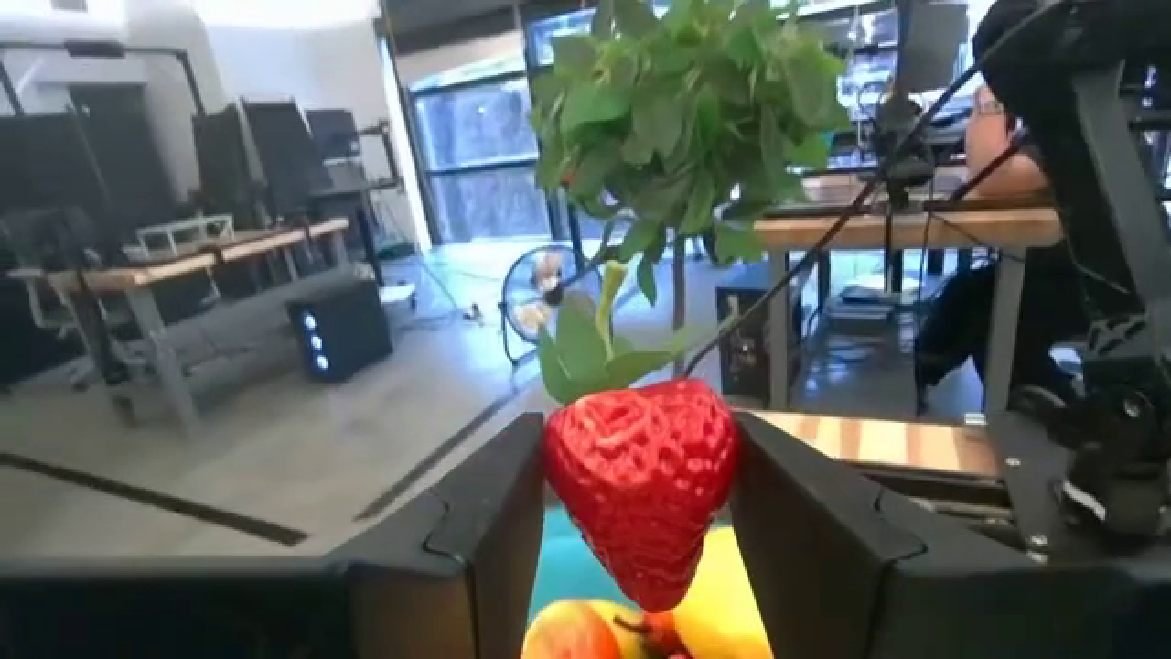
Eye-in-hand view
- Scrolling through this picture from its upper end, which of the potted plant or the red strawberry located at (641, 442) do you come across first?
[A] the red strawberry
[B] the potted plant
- B
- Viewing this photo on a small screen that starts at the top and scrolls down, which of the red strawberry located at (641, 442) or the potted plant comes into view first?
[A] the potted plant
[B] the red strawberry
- A
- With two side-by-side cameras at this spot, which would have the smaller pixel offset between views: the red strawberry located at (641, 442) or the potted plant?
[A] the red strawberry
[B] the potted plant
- B
